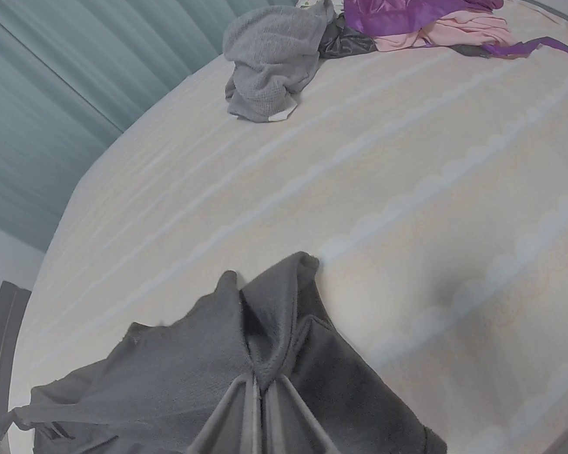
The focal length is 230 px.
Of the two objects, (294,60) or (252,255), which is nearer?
(252,255)

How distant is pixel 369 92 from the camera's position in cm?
24.8

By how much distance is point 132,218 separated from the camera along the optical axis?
1.081 feet

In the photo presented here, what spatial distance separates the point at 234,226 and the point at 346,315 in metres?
0.13

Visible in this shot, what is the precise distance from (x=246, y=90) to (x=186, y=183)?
0.15m

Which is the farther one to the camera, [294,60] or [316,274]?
[294,60]

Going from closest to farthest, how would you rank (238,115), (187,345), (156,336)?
(187,345)
(156,336)
(238,115)

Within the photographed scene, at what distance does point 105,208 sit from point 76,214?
0.36m

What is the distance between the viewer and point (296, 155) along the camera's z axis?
0.761 feet

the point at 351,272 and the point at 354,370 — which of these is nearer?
the point at 354,370

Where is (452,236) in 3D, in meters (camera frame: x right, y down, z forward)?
(0.109, 0.003, 0.131)

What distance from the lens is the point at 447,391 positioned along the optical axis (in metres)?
0.09

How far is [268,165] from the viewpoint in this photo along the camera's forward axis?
242 millimetres

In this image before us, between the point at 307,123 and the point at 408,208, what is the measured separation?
0.16m

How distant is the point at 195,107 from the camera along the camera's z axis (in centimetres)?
50.7

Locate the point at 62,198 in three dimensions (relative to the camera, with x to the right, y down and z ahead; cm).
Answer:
(-173.6, -30.2, 129.7)

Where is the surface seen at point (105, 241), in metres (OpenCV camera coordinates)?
(-0.328, 0.018, 0.341)

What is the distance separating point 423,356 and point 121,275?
0.34 meters

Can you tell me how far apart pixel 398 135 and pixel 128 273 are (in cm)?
34.6

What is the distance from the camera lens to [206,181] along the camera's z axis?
0.28m

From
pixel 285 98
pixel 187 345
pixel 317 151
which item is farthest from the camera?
pixel 285 98

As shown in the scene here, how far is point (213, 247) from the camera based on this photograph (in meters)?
0.21

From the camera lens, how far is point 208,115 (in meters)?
0.42
